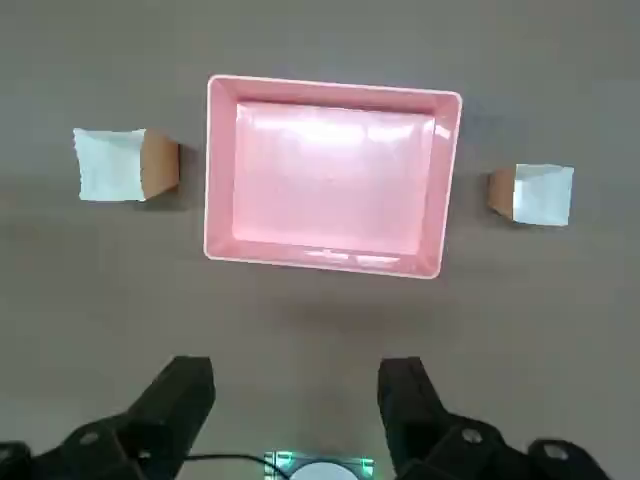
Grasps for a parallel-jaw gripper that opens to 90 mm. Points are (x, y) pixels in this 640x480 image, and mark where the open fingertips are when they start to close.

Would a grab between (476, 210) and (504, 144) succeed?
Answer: No

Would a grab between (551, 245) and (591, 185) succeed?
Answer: No

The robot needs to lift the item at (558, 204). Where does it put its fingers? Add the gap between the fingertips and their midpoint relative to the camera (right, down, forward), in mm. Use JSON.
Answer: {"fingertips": [[530, 159], [533, 226]], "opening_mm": 89, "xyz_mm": [274, -66, 504]}

